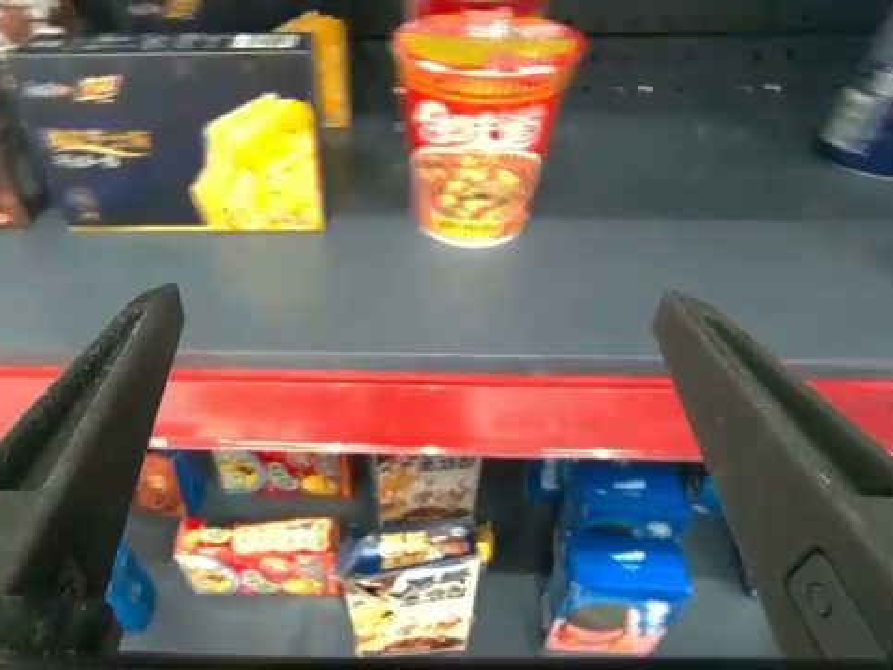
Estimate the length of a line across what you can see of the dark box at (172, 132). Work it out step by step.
Real size ≈ 15.7 cm
Edge pixels: (31, 135), (314, 131)
Size in pixels = √((314 − 31)² + (135 − 131)²) = 283 px
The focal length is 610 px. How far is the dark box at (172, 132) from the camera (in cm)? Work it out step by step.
Distance = focal length × real size / size in pixels = 610 × 15.7 / 283 = 33.8 cm
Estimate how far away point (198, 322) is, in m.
0.304
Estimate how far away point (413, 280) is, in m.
0.325
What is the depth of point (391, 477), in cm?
56.6
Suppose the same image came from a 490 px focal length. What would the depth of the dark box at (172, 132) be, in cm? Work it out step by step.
Distance = focal length × real size / size in pixels = 490 × 15.7 / 283 = 27.2 cm
